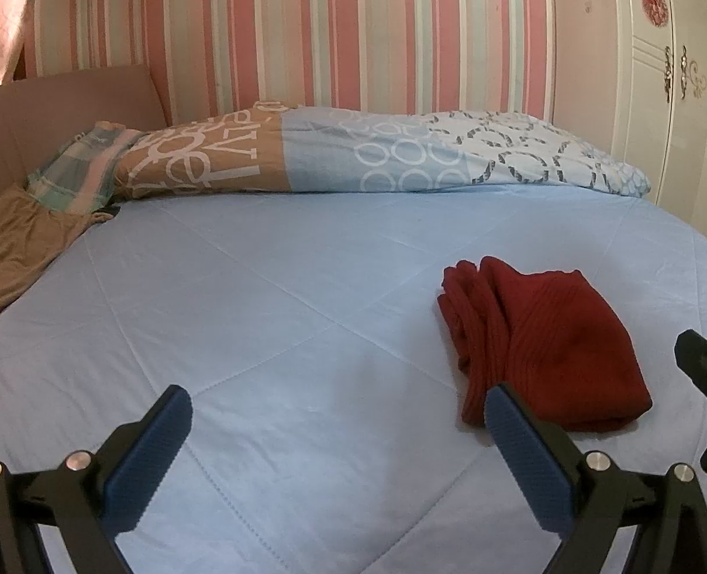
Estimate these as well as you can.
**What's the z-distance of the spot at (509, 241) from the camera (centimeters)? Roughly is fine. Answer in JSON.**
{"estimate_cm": 68}

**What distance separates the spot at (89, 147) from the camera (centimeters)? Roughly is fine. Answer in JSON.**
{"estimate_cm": 98}

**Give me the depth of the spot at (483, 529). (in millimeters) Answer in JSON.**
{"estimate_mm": 233}

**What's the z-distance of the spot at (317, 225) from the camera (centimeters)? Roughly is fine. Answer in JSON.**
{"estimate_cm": 75}

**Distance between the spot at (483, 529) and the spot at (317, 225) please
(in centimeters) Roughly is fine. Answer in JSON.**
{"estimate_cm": 64}

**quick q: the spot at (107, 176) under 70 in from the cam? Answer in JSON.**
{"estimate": true}

